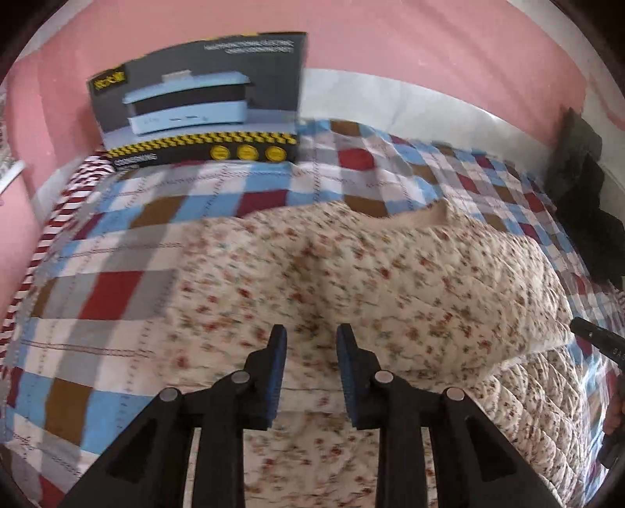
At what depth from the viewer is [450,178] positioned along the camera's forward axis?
1.496ft

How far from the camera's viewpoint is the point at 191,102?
0.300 metres

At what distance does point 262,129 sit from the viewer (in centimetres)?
36.1

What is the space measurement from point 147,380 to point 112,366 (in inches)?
1.77

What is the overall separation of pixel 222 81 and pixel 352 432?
18.36 inches

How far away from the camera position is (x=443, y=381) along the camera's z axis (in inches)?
5.54

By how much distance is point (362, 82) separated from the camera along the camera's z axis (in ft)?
1.457

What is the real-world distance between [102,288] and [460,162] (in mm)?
809

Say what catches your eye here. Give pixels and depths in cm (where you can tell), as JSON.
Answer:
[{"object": "pink wall", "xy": [430, 39]}, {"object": "checked bedspread", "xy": [117, 281], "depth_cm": 22.0}, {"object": "dark appliance box", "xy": [199, 102], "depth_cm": 30.3}, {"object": "red-and-white striped fabric", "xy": [74, 192]}]

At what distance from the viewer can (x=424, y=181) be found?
1.381 ft

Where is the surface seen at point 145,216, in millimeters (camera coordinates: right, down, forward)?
(-245, -77, 293)

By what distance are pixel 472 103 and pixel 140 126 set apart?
82.2 centimetres

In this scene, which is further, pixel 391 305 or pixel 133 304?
pixel 133 304

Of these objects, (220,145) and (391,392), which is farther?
(220,145)

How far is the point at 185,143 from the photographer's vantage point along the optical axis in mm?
366

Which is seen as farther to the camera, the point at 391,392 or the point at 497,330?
the point at 497,330

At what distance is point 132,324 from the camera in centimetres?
19.4

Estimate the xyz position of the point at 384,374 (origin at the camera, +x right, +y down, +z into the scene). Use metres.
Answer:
(0.027, 0.038, 0.076)
